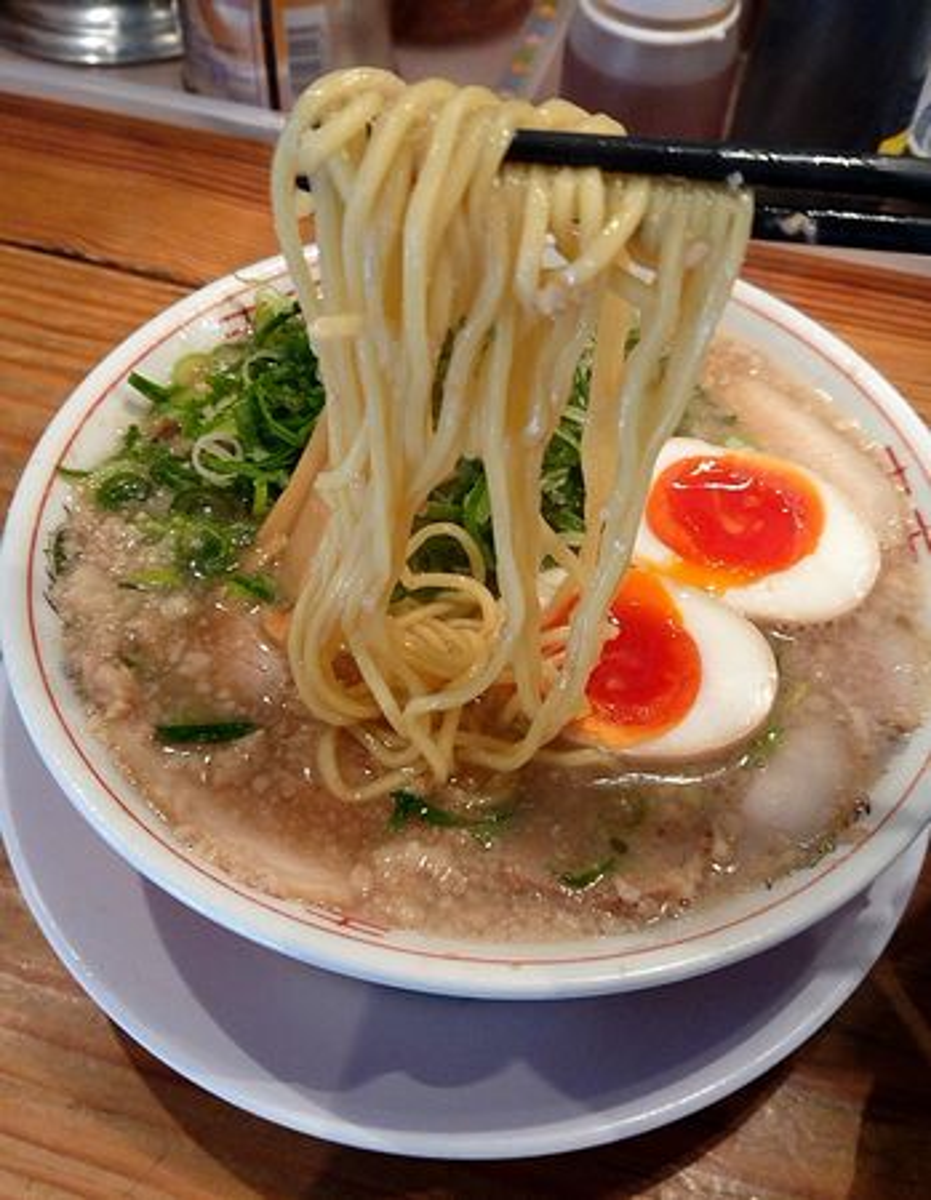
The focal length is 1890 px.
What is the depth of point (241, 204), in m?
0.56
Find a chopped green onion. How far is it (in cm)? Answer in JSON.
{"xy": [444, 817], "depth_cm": 38.1}
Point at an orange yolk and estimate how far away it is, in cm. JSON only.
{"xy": [641, 668], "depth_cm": 40.2}
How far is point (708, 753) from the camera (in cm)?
39.1
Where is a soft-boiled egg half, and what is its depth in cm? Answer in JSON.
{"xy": [756, 534], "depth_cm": 42.7}
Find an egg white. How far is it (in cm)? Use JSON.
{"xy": [804, 577], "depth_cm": 42.0}
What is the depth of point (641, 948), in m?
0.35
